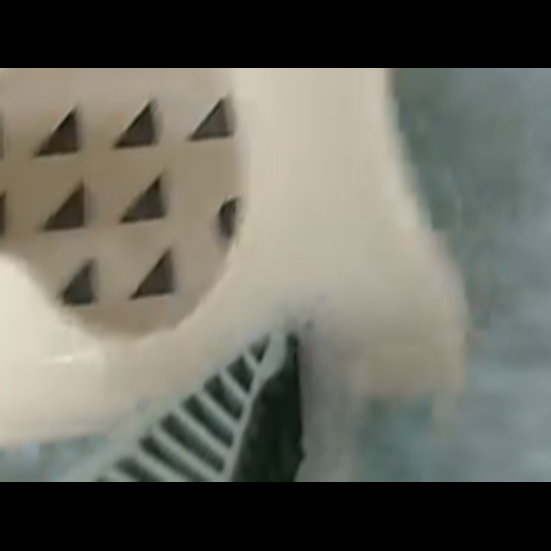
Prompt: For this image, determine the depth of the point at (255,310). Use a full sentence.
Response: By my estimate, the point at (255,310) is 0.149 metres from the camera.

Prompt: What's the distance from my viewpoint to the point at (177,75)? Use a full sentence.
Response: In camera coordinates, the point at (177,75) has a depth of 0.148 metres.

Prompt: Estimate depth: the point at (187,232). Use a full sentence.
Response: Measured from the camera, the point at (187,232) is 0.149 metres away.

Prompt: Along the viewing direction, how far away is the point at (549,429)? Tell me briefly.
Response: The depth of the point at (549,429) is 0.153 metres.

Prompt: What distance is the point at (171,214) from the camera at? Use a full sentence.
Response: From where the picture was taken, the point at (171,214) is about 0.149 metres away.

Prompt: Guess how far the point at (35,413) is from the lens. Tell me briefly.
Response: The point at (35,413) sits 0.151 metres from the camera.

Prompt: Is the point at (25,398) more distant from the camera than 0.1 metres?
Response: Yes.

